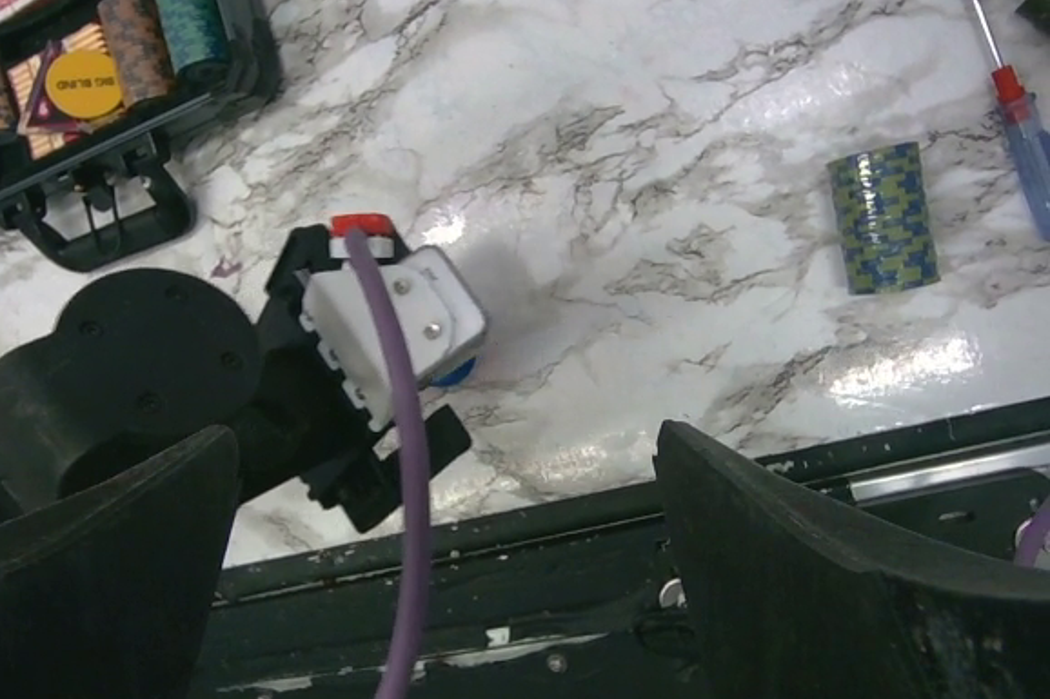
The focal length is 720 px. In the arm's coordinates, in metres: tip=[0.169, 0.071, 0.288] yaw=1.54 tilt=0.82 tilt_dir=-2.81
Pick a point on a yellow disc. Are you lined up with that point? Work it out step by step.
Yellow disc: pixel (82, 86)
Spot straight below the gripper: (638, 328)
Gap right in the image ≈ -0.352 m
Gap up in the image ≈ 0.158 m
Image right, in the arm's axes = (cos(yaw), sin(yaw)) = (cos(1.54), sin(1.54)) = (0.031, 1.000)
Image up, in the arm's axes = (-sin(yaw), cos(yaw)) = (-1.000, 0.031)
Move = gap right × image right + gap up × image up = -0.352 × (0.031, 1.000) + 0.158 × (-1.000, 0.031) = (-0.169, -0.347) m
New position = tip + move = (0.169, 0.071) + (-0.169, -0.347) = (0.000, -0.276) m
Length of the move = √((-0.169)² + (-0.347)²) = 0.386 m
Lined up (within 0.02 m)? 0.386 ≥ 0.02, so no
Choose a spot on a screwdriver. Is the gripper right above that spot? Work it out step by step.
Screwdriver: pixel (1020, 140)
Spot straight below the gripper: (638, 328)
Gap right in the image ≈ 0.175 m
Gap up in the image ≈ 0.091 m
Image right, in the arm's axes = (cos(yaw), sin(yaw)) = (cos(1.54), sin(1.54)) = (0.031, 1.000)
Image up, in the arm's axes = (-sin(yaw), cos(yaw)) = (-1.000, 0.031)
Move = gap right × image right + gap up × image up = 0.175 × (0.031, 1.000) + 0.091 × (-1.000, 0.031) = (-0.086, 0.178) m
New position = tip + move = (0.169, 0.071) + (-0.086, 0.178) = (0.083, 0.249) m
Length of the move = √((-0.086)² + 0.178²) = 0.198 m
Lined up (within 0.02 m)? 0.198 ≥ 0.02, so no
